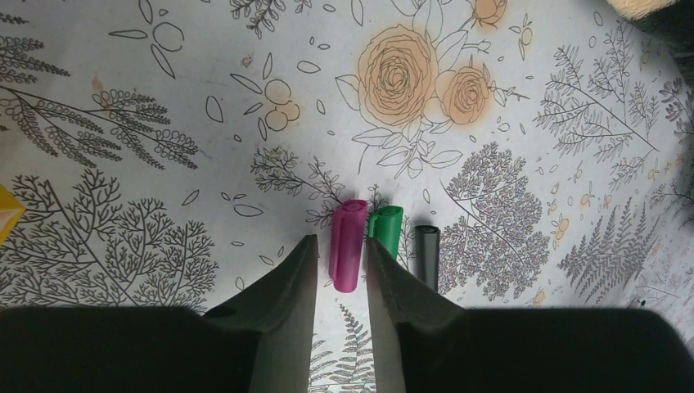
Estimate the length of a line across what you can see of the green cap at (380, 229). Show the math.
True size ≈ 1.4 cm
Endpoints: (368, 227), (399, 232)
Size in pixels = √((399 − 368)² + (232 − 227)²) = 31 px
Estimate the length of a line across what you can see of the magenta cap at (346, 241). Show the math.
True size ≈ 4.3 cm
Endpoints: (339, 291), (352, 200)
Size in pixels = √((352 − 339)² + (291 − 200)²) = 92 px
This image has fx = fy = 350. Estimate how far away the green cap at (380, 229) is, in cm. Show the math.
Depth = focal length × true size ÷ size in pixels = 350 × 1.4 ÷ 31 = 15.8 cm
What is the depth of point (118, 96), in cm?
10.3
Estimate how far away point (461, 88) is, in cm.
16.1
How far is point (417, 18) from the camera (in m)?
0.140
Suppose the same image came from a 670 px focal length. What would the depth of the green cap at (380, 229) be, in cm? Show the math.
Depth = focal length × true size ÷ size in pixels = 670 × 1.4 ÷ 31 = 30.3 cm
